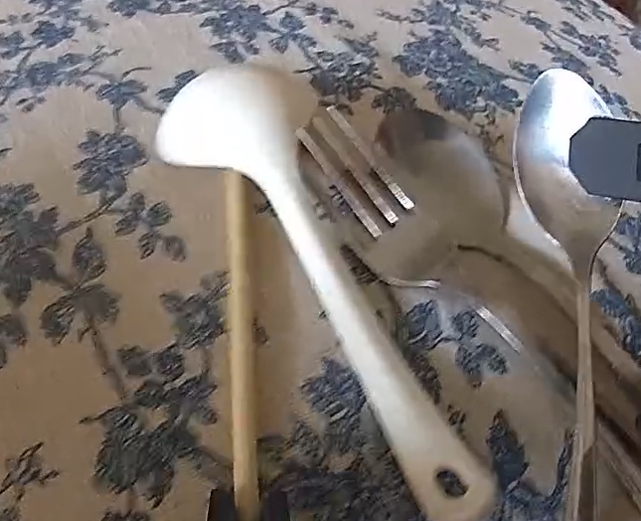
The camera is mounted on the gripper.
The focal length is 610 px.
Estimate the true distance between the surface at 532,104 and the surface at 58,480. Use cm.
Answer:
15 centimeters.
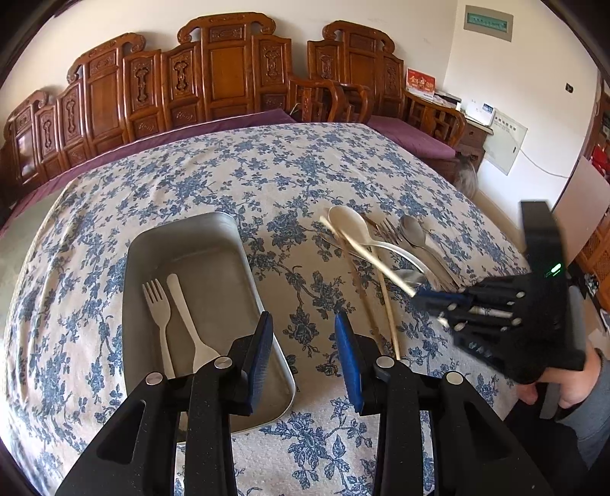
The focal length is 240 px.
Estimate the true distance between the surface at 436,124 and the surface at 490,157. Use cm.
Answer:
62 centimeters.
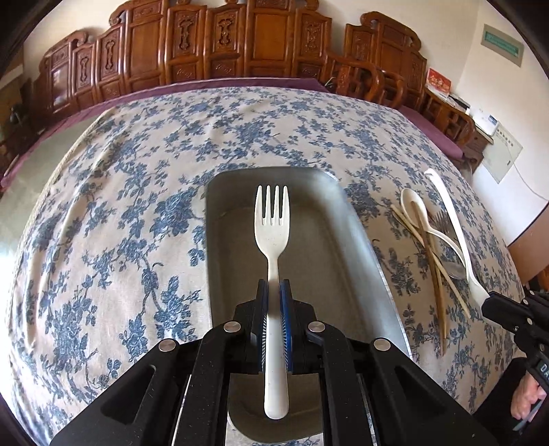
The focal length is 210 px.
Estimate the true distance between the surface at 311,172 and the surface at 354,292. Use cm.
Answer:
12 centimeters.
